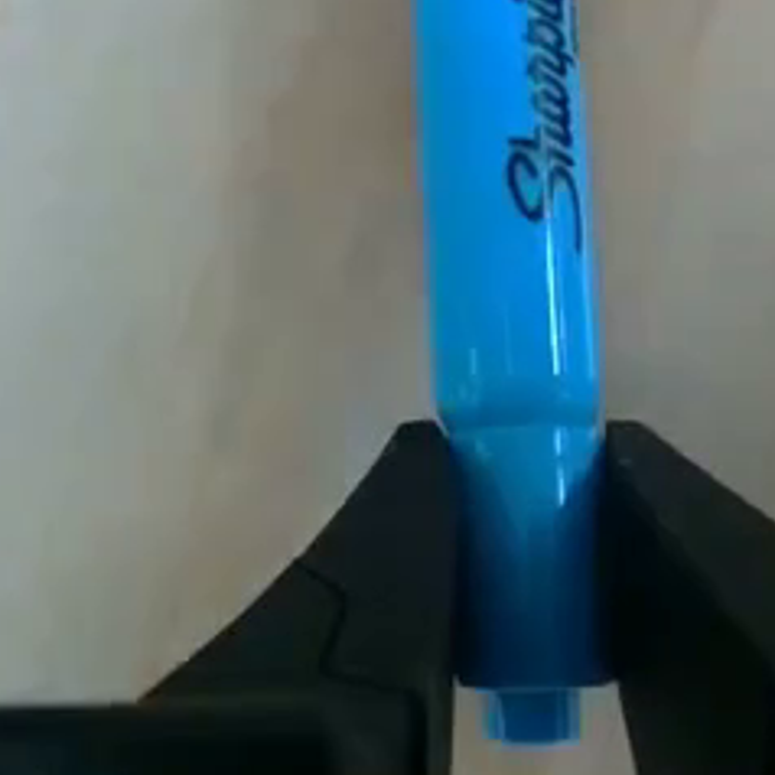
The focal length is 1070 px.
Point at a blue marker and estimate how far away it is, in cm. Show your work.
Position in the image: (503, 180)
Opposite edges: (426, 237), (592, 228)
Size in the image = sqrt((592 - 426)**2 + (237 - 228)**2) = 166 px
True size ~ 1.5 cm
Depth = focal length * true size / size in the image = 1070 * 1.5 / 166 = 9.7 cm
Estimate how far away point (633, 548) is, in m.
0.088
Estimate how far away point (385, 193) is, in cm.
12.2
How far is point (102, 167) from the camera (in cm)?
12.8
